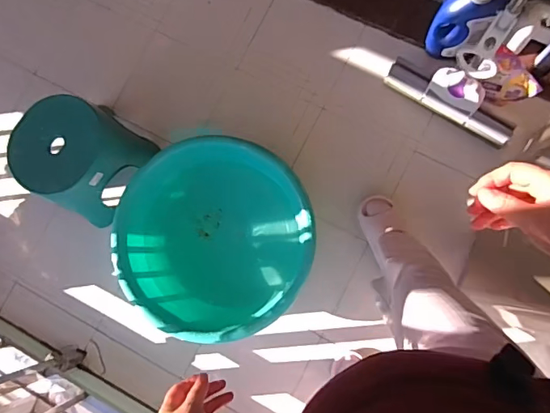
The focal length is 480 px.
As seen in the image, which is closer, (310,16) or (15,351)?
(15,351)

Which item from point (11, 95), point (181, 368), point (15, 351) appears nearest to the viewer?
point (15, 351)

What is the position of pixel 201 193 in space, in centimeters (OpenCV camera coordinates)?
(-21.8, -3.7, 143.6)

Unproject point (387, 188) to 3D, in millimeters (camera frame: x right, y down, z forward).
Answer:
(336, -55, 1445)

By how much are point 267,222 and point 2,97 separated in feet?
3.289

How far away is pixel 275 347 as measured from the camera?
1402 millimetres

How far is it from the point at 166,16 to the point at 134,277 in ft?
2.774

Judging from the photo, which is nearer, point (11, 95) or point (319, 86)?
point (319, 86)

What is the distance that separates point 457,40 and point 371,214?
513 mm

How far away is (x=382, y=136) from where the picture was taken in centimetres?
143.9

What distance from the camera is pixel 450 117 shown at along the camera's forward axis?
1365 millimetres

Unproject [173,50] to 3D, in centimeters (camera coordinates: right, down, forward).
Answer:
(-32.5, -49.9, 154.3)

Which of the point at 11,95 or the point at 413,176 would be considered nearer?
the point at 413,176

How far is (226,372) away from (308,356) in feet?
0.797

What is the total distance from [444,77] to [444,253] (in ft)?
1.622

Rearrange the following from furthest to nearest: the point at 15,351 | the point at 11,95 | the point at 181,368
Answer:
1. the point at 11,95
2. the point at 181,368
3. the point at 15,351

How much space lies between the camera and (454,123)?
4.535 feet

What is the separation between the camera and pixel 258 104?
1.481 meters

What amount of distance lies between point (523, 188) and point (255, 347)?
3.606 ft

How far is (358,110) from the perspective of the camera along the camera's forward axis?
4.751 feet

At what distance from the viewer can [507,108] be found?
1.421 meters

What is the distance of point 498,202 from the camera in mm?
441

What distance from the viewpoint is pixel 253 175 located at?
1.402 m
